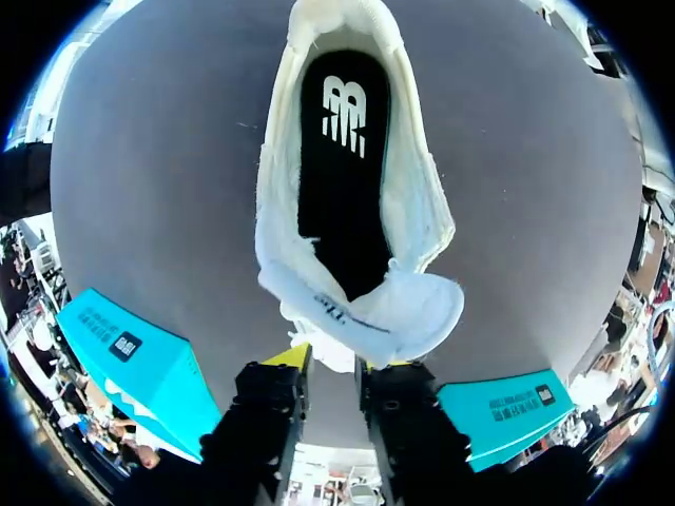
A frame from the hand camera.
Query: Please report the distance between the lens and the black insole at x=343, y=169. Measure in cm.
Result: about 14.5 cm
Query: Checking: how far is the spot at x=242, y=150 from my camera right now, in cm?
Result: about 17.5 cm
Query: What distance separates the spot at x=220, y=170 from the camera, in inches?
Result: about 7.2 in
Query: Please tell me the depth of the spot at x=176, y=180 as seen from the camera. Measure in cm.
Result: about 18.7 cm
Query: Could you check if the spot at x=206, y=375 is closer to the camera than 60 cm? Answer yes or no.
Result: yes
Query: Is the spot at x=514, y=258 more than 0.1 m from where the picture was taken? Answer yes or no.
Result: yes
